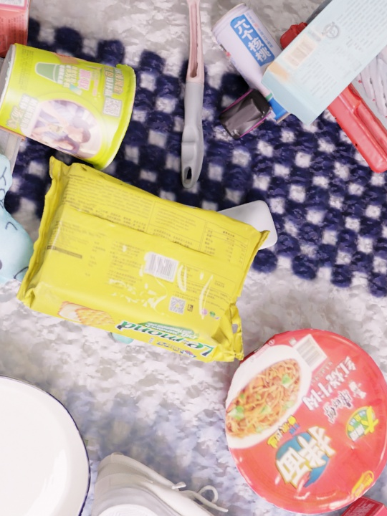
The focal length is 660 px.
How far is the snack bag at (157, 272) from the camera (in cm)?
67.5
